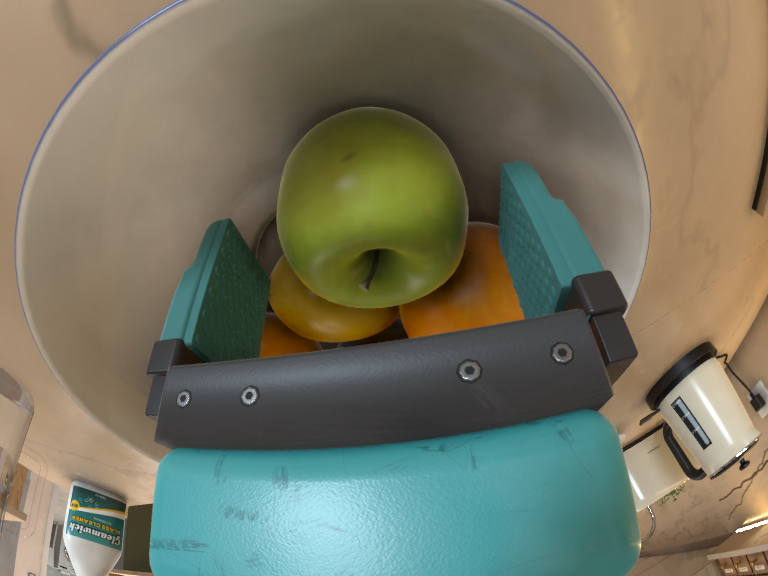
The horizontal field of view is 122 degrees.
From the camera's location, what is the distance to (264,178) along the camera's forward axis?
0.16 metres

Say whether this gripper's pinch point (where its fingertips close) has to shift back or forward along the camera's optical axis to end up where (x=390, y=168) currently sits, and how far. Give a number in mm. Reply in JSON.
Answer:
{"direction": "back", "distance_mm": 26}

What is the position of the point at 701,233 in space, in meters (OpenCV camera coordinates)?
(0.343, -0.059, 0.282)

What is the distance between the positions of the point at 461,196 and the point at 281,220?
2.44 inches

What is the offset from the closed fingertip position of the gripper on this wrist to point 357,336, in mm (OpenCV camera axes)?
(-8, 46, 50)

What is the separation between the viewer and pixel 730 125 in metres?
0.20

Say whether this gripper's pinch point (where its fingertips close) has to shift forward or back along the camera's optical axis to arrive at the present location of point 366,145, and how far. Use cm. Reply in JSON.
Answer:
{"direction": "back", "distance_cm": 2.4}

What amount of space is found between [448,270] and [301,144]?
0.07 metres

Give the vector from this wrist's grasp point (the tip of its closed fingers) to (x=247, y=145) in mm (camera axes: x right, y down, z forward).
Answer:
(-52, -38, 7)

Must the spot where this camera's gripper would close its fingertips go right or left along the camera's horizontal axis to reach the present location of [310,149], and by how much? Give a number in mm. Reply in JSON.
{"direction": "left", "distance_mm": 20}

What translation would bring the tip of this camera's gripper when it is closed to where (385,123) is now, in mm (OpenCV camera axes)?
(5, -33, -18)

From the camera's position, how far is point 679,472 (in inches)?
25.19

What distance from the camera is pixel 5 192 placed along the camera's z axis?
13.3 centimetres

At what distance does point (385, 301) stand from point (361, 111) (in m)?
0.07

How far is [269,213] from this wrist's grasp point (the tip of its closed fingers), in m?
0.07

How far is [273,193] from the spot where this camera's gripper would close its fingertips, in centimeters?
6.7

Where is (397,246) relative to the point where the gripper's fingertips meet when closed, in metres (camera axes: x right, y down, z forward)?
(0.009, 0.009, -0.018)

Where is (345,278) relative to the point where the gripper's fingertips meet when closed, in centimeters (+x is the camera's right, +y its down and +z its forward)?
(-0.9, 1.9, 0.0)

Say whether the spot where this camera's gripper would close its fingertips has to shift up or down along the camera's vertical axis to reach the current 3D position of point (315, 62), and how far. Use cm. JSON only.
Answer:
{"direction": "up", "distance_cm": 5.6}

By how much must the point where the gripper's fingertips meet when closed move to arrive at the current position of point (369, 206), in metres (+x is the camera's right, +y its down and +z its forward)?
(0.001, -0.001, -0.027)
